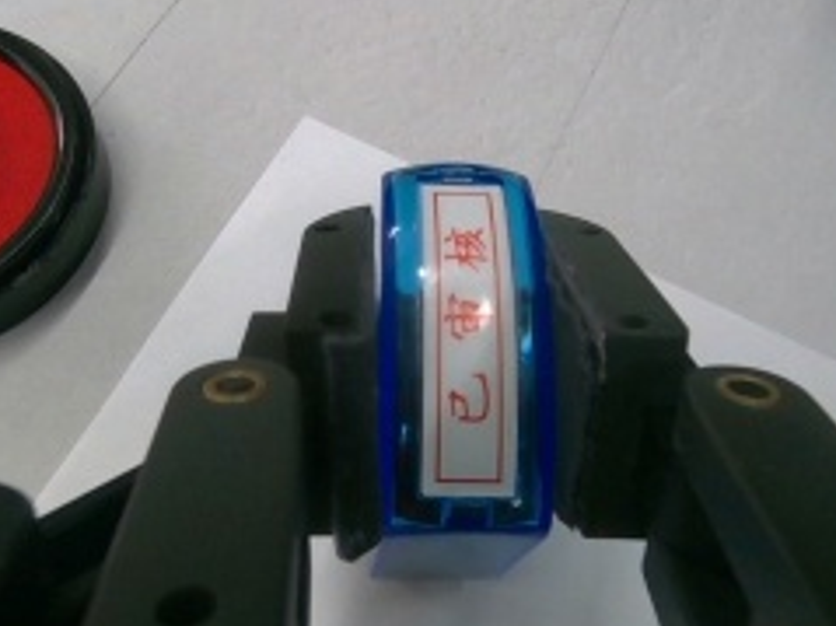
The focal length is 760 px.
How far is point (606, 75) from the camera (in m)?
0.170
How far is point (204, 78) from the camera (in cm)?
16.3
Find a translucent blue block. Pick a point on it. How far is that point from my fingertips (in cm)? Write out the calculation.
Where the fingertips would meet: pixel (432, 317), depth ~ 10.8 cm
Translucent blue block: pixel (463, 306), depth ~ 8.2 cm
Ahead = object depth - fingertip depth = 8.2 - 10.8 = -2.6 cm
Right of the fingertips ~ 0.2 cm
Down from the fingertips ~ 0.0 cm
Total distance = sqrt(ahead**2 + right**2 + down**2) = sqrt((-2.6)**2 + 0.2**2 + 0.0**2) = 2.6 cm
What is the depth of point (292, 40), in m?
0.168
